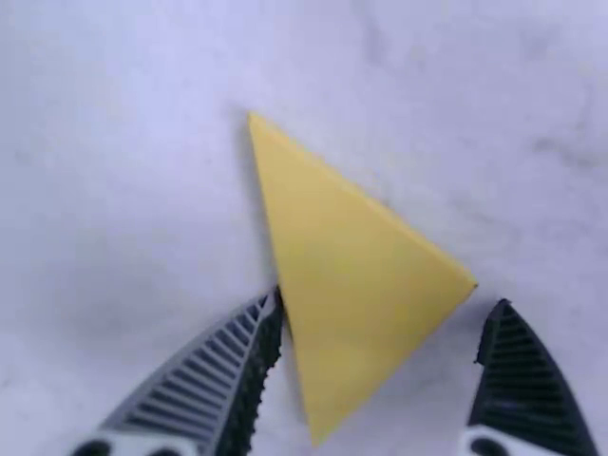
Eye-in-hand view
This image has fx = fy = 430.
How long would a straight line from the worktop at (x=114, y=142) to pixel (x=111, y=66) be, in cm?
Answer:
1.9cm.
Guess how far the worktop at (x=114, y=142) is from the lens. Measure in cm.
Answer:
11.2cm.
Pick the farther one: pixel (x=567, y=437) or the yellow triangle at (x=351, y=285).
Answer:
The yellow triangle at (x=351, y=285).
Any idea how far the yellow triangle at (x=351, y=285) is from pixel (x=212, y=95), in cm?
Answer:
6.1cm.
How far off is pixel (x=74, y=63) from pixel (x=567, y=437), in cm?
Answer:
13.3cm.
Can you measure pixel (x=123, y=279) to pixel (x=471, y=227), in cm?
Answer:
9.9cm.
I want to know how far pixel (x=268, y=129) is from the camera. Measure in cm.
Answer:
10.7cm.
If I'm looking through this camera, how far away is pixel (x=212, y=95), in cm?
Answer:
10.7cm.
